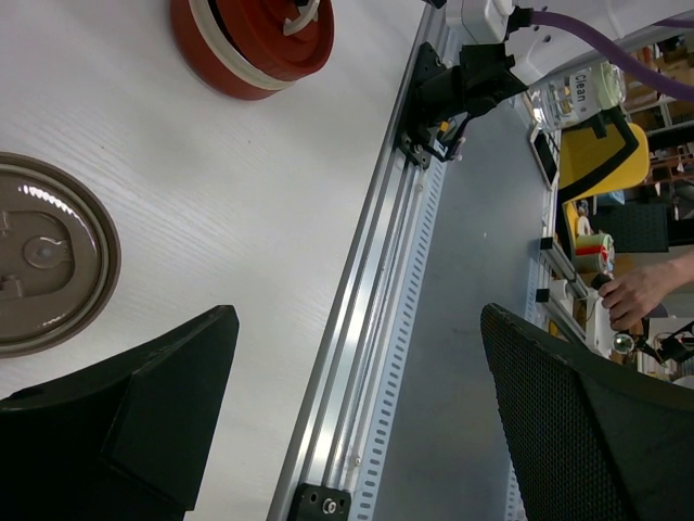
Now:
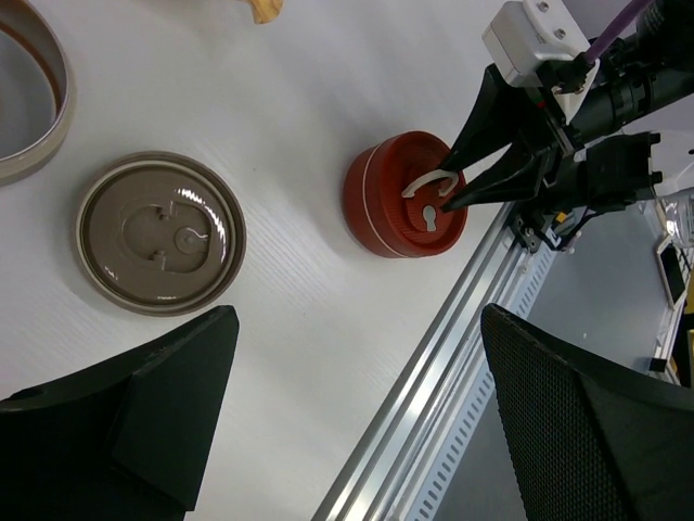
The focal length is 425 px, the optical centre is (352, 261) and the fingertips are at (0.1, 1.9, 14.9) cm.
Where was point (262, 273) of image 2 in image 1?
[150, 264]
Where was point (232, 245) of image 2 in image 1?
[102, 243]
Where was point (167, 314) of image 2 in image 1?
[41, 347]
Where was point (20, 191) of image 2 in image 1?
out of view
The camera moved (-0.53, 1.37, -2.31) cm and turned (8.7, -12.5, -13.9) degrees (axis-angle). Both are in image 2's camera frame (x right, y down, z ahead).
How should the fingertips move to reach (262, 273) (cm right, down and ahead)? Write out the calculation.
Match in image 1: (150, 264)
Lens distortion: small
Corrected for the turn = (150, 264) rotated by (-8.7, 12.5, 13.9) degrees = (250, 291)
Disparity in y = 291 - 273 = 18 px
Pixels from centre = 291 - 261 = 30 px
Depth = (focal length * move down - pixels from centre * move ahead) / disparity = (425 * 1.37 - 30 * (-2.31)) / 18 = (582.25 - (-69.3)) / 18 = 651.55 / 18 = 36.2 cm
Right of the camera = (x - centre x) * depth / focal length = (262 - 352) * 36.2 / 425 = -7.7 cm
Down from the camera = (y - centre y) * depth / focal length = (273 - 261) * 36.2 / 425 = 1.0 cm
From the fingertips = (right, down, depth) - fingertips = (-7.7, 1.0, 36.2) - (0.1, 1.9, 14.9) = (-7.8, -0.9, 21.3) cm
Is that point where the fingertips would close? no
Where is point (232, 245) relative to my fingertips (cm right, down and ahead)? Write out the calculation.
Match in image 1: (102, 243)
Lens distortion: small
Corrected for the turn = (102, 243) rotated by (-8.7, 12.5, 13.9) degrees = (217, 263)
Disparity in y = 263 - 245 = 18 px
Pixels from centre = 263 - 261 = 2 px
Depth = (focal length * move down - pixels from centre * move ahead) / disparity = (425 * 1.37 - 2 * (-2.31)) / 18 = (582.25 - (-4.62)) / 18 = 586.87 / 18 = 32.6 cm
Right of the camera = (x - centre x) * depth / focal length = (232 - 352) * 32.6 / 425 = -9.2 cm
Down from the camera = (y - centre y) * depth / focal length = (245 - 261) * 32.6 / 425 = -1.2 cm
From the fingertips = (right, down, depth) - fingertips = (-9.2, -1.2, 32.6) - (0.1, 1.9, 14.9) = (-9.3, -3.1, 17.7) cm
Is that point where the fingertips would close? no
